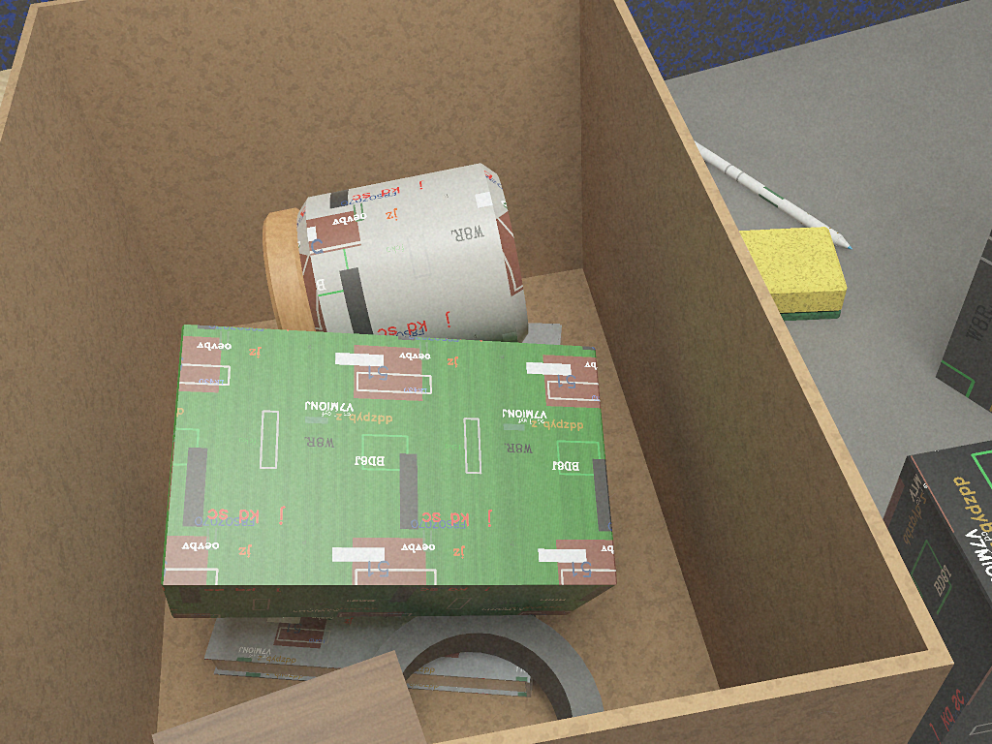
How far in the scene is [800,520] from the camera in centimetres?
30.3

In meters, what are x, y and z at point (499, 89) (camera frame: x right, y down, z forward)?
(0.002, -0.149, 0.534)

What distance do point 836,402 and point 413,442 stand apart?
0.278 m

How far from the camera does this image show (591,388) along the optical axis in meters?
0.413

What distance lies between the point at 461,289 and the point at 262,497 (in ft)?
0.384

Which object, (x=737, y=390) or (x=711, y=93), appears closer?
(x=737, y=390)

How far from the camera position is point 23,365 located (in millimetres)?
380

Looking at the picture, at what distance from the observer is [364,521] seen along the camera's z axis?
370 mm

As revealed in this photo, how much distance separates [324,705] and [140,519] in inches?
7.26

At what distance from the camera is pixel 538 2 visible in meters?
0.501

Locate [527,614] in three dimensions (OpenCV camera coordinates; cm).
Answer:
(1.4, 10.4, 43.5)

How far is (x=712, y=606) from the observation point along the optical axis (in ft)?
1.439

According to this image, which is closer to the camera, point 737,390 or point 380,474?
point 737,390

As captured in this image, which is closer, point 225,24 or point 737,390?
point 737,390

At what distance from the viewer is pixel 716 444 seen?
38.6 cm

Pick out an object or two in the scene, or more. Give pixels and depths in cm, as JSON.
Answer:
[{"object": "pen", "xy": [768, 195], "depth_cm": 66.7}, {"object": "jar", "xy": [400, 260], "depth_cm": 41.3}]

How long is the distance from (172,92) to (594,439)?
10.98 inches

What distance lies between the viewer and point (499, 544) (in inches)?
14.90
